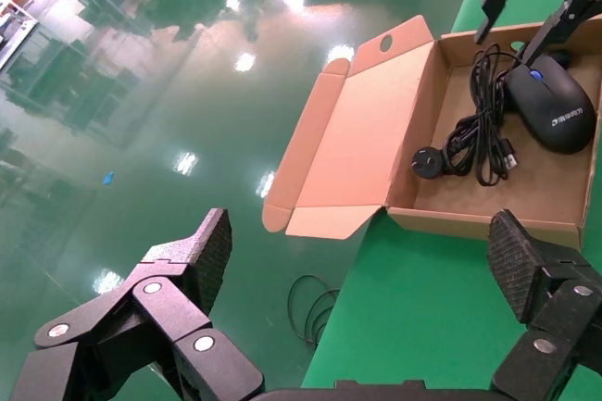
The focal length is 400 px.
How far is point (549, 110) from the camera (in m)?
0.386
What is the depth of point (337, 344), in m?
0.449
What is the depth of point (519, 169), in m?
0.422
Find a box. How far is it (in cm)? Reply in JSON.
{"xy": [390, 101], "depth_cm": 52.1}
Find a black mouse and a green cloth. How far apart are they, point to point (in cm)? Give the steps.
Black mouse: pixel (554, 106), depth ≈ 38.5 cm
Green cloth: pixel (422, 325), depth ≈ 41.1 cm
Offset across the image ≈ 25.0 cm
Depth offset = 41.1 - 38.5 = 2.6 cm
Straight-line distance = sqrt(offset across the image^2 + depth offset^2) = sqrt(25.0^2 + 2.6^2) = 25.1 cm
